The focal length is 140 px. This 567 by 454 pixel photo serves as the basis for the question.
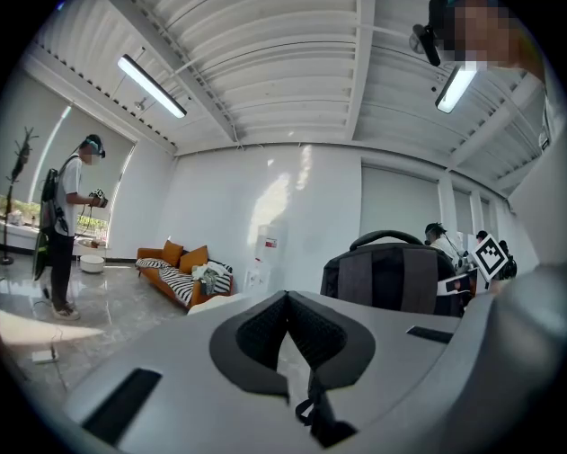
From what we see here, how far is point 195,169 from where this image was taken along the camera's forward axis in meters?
2.43

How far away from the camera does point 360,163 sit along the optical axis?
172.9 centimetres

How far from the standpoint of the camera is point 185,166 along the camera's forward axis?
2.53 m

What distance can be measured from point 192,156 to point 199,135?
0.62 metres

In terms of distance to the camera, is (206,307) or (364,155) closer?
(206,307)

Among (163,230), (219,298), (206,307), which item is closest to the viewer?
(206,307)

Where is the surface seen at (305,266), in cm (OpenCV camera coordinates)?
(27.4, 50.5, 167.9)

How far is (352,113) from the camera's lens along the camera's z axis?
1196 mm

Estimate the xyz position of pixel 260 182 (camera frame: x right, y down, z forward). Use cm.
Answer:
(-36.1, -69.5, 202.3)

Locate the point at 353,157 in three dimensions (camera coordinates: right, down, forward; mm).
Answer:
(1042, -1034, 1763)

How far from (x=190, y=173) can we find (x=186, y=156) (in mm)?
640

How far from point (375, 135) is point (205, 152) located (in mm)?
3169

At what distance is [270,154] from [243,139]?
0.58 meters

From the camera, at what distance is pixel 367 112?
125.4 centimetres

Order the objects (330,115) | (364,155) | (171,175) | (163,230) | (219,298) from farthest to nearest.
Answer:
(171,175) > (163,230) > (364,155) > (330,115) > (219,298)

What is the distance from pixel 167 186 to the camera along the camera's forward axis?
100.95 inches

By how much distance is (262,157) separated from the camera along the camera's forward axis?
209.8 centimetres

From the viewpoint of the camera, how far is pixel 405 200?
1.61 m

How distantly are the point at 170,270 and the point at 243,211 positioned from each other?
1.44 m

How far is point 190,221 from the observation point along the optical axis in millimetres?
2202

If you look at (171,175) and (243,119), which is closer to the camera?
(243,119)

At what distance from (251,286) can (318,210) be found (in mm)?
1264

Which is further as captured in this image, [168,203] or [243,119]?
[168,203]
